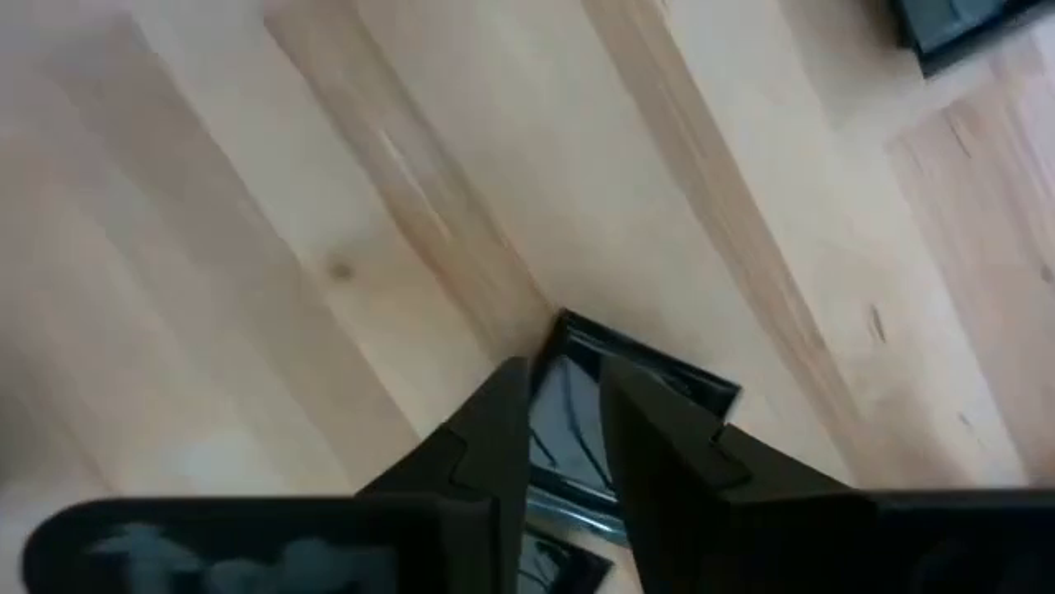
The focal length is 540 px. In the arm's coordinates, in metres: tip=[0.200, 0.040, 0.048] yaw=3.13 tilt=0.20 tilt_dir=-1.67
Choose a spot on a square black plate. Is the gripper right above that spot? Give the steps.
Square black plate: at (571, 413)
Where the gripper would land: (555, 326)
Gap right in the image ≈ 0.005 m
Gap up in the image ≈ -0.027 m
Image right, in the arm's axes = (cos(yaw), sin(yaw)) = (cos(3.13), sin(3.13)) = (-1.000, 0.012)
Image up, in the arm's axes = (-sin(yaw), cos(yaw)) = (-0.012, -1.000)
Move = gap right · image right + gap up · image up = 0.005 · (-1.000, 0.012) + (-0.027) · (-0.012, -1.000) = (-0.005, 0.027) m
Goal = tip + move = (0.200, 0.040) + (-0.005, 0.027) = (0.195, 0.067) m
Length of the move = √((-0.005)² + 0.027²) = 0.027 m
Lined up (within 0.02 m)? 0.027 ≥ 0.02, so no
